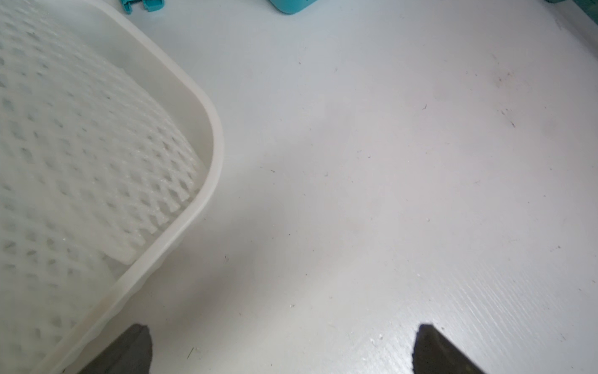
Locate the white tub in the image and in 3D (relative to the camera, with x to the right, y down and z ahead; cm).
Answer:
[213, 137], at (-4.4, -2.4, 14.2)

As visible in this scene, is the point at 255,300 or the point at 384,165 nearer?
the point at 255,300

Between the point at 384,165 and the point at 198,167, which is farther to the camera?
the point at 384,165

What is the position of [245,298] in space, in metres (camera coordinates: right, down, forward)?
(-0.036, 0.068, 0.186)

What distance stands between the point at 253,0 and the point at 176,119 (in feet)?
0.51

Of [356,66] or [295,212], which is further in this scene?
[356,66]

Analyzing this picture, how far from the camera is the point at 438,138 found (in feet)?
0.81

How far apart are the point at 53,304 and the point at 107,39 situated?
134 mm

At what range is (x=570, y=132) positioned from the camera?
0.894 ft

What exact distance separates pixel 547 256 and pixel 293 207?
0.20 meters

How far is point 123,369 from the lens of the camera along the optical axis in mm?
78

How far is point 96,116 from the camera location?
0.13 metres

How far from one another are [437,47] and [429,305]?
0.710ft

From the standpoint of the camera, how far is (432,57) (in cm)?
26.8

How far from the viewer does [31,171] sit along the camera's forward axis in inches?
4.74

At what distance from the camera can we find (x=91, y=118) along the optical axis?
5.24 inches

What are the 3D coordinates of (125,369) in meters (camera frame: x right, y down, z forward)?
(-0.049, 0.048, 0.078)

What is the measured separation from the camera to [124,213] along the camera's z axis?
0.430 ft
